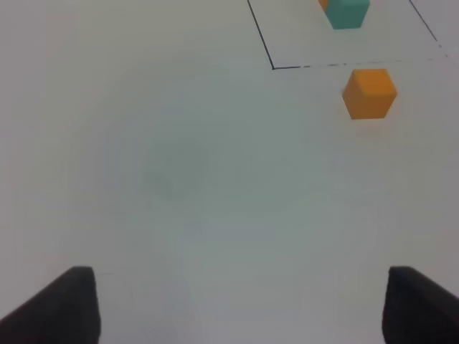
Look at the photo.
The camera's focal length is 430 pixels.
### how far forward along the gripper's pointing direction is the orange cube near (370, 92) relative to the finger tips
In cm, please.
36.1 cm

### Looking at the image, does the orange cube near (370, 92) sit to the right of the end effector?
Yep

